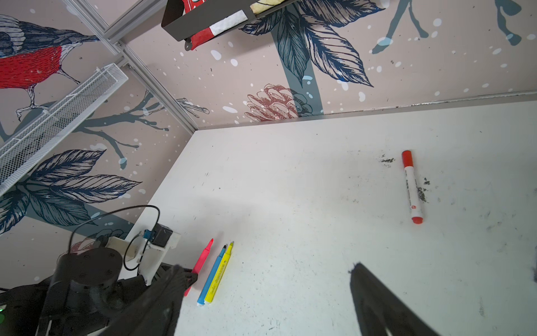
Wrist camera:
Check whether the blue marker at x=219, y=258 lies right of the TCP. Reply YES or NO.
NO

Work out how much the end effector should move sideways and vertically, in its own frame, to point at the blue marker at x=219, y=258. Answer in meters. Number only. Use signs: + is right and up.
-0.112, -0.298

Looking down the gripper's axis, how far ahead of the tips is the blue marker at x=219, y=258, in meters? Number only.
0.246

